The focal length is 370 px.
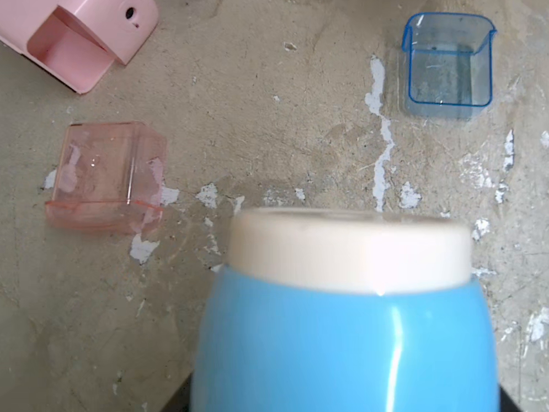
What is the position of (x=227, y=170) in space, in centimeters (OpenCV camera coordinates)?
(-2.9, -2.3, 25.0)

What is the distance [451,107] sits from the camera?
22.5 cm

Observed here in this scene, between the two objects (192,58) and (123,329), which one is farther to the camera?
(192,58)

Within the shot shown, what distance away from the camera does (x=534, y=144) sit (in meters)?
0.211

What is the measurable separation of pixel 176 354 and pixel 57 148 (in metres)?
0.153

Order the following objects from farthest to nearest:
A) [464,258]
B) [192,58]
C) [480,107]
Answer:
1. [192,58]
2. [480,107]
3. [464,258]

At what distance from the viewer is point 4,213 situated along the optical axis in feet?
0.905

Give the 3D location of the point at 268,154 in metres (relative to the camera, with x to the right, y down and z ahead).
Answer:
(-0.003, -0.032, 0.246)

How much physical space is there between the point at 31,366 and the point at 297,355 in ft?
0.814

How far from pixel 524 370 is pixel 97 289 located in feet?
0.830

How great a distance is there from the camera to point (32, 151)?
0.921ft

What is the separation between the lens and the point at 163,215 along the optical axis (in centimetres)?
25.4

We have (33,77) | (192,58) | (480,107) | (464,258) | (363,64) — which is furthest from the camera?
(33,77)

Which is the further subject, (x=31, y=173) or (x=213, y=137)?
(x=31, y=173)

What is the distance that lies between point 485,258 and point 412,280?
181 mm

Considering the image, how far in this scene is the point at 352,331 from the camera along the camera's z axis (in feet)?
0.187

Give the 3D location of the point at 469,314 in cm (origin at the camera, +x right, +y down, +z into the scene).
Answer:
(3.4, 1.8, 6.2)

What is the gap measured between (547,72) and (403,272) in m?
0.245

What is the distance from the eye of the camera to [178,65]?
271 mm

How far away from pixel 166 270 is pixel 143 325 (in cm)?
3.1

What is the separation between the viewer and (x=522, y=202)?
0.207 m

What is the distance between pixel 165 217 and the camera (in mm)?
253
